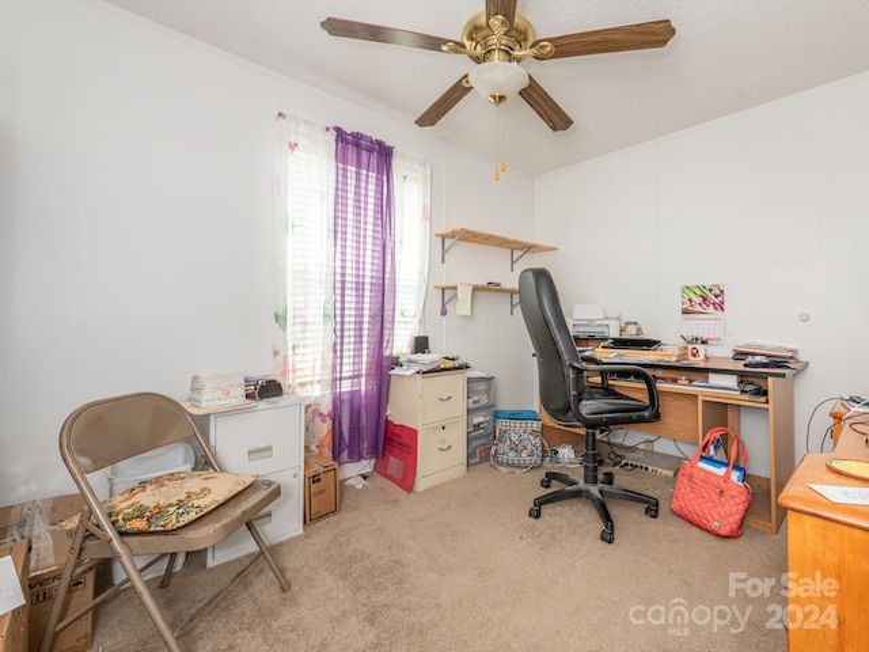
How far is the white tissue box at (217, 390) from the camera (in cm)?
178.5
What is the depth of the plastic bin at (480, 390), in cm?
290.6
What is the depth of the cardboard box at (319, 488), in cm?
206.1
